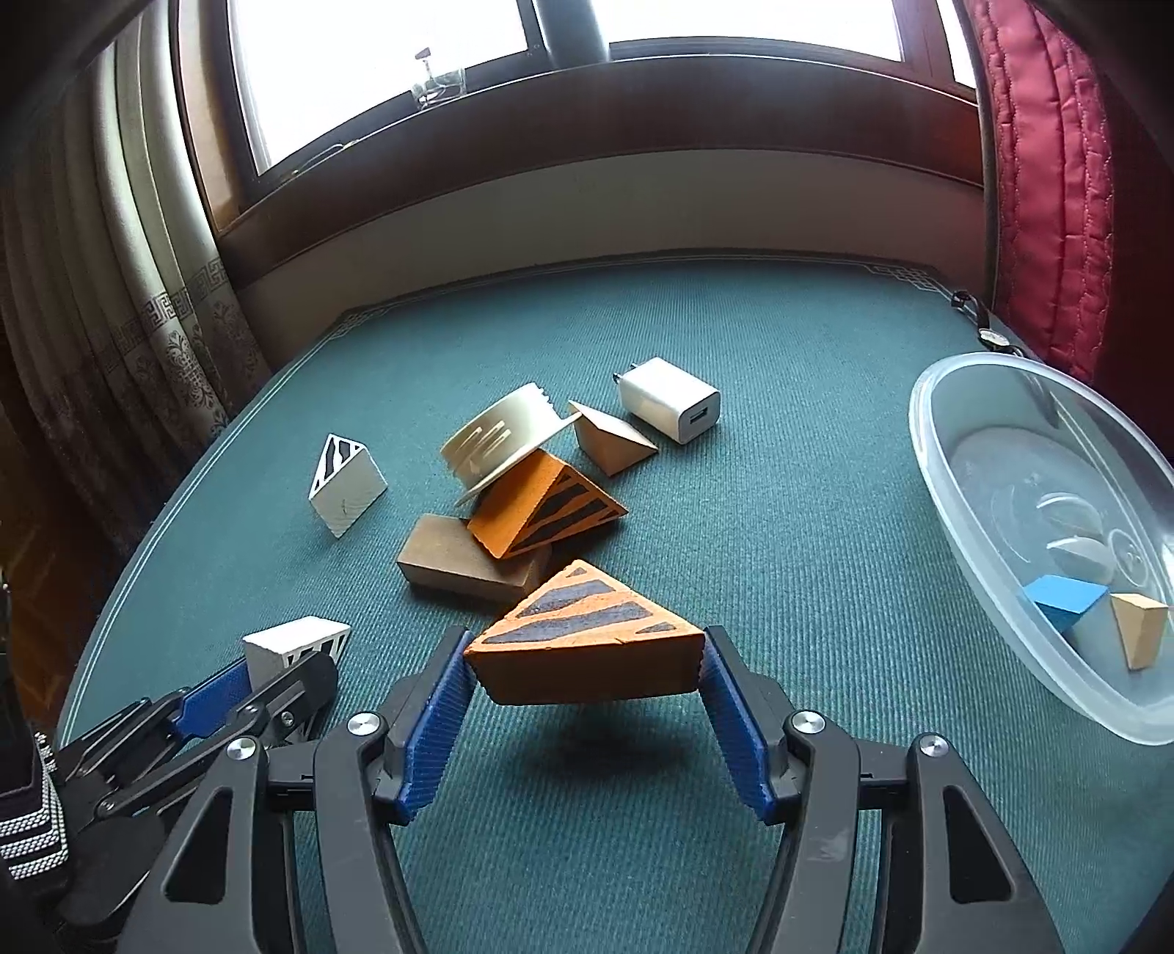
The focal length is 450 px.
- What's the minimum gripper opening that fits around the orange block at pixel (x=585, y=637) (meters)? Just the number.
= 0.052
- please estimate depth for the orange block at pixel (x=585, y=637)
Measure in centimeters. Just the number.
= 10.2
